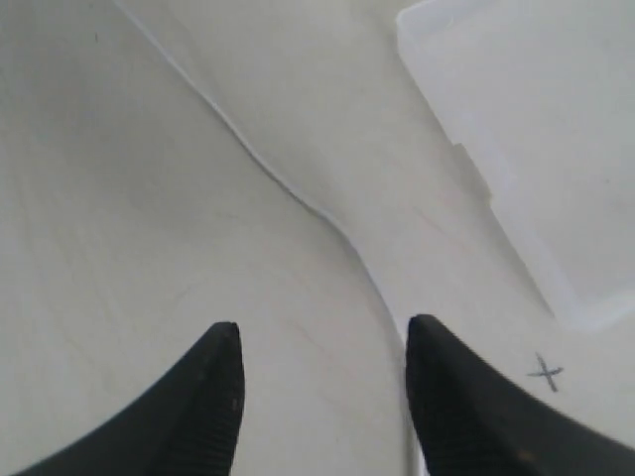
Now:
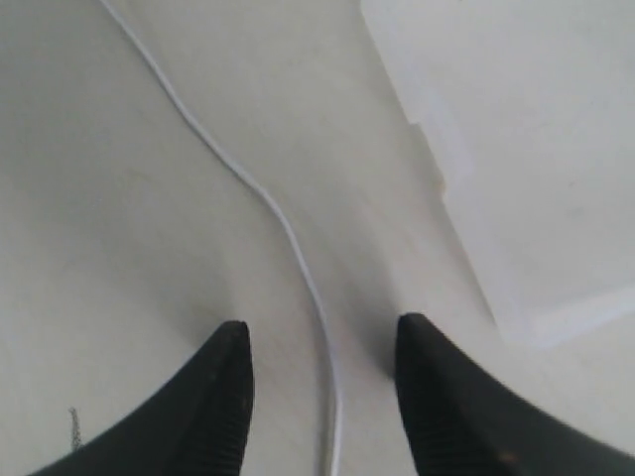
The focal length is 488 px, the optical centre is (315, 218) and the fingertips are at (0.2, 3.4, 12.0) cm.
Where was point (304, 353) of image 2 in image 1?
[382, 355]
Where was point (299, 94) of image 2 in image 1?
[352, 131]
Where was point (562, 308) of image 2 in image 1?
[612, 294]
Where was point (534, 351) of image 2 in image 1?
[591, 335]
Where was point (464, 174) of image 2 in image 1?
[508, 183]
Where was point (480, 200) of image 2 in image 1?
[525, 205]
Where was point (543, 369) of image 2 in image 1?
[601, 350]
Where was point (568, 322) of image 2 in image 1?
[619, 306]
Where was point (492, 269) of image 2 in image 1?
[544, 265]
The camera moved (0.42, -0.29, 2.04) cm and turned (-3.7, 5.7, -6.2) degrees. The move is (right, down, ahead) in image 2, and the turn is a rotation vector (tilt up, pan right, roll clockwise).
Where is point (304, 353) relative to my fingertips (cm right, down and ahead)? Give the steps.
Same point in image 1: (382, 355)
Lens distortion: small
Corrected for the turn = (382, 355) rotated by (3.7, -5.7, 6.2) degrees = (319, 324)
Shift in y = 324 - 353 = -29 px
Pixels from centre = 324 - 218 = 106 px
Depth = (focal length * move down - pixels from centre * move ahead) / shift = (488 * (-0.29) - 106 * 2.04) / (-29) = (-141.52 - 216.24) / (-29) = -357.76 / (-29) = 12.3 cm
Right of the camera = (x - centre x) * depth / focal length = (304 - 315) * 12.3 / 488 = -0.3 cm
Down from the camera = (y - centre y) * depth / focal length = (353 - 218) * 12.3 / 488 = 3.4 cm
Offset = (right, down, depth) - fingertips = (-0.3, 3.4, 12.3) - (0.2, 3.4, 12.0) = (-0.5, 0.0, 0.3) cm
Between the fingers? yes
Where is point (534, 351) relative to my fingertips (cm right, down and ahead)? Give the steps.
Same point in image 1: (591, 335)
Lens distortion: small
Corrected for the turn = (591, 335) rotated by (3.7, -5.7, 6.2) degrees = (515, 322)
Shift in y = 322 - 351 = -29 px
Pixels from centre = 322 - 218 = 104 px
Depth = (focal length * move down - pixels from centre * move ahead) / shift = (488 * (-0.29) - 104 * 2.04) / (-29) = (-141.52 - 212.16) / (-29) = -353.68 / (-29) = 12.2 cm
Right of the camera = (x - centre x) * depth / focal length = (534 - 315) * 12.2 / 488 = 5.5 cm
Down from the camera = (y - centre y) * depth / focal length = (351 - 218) * 12.2 / 488 = 3.3 cm
Offset = (right, down, depth) - fingertips = (5.5, 3.3, 12.2) - (0.2, 3.4, 12.0) = (5.3, -0.1, 0.2) cm
Between the fingers? no
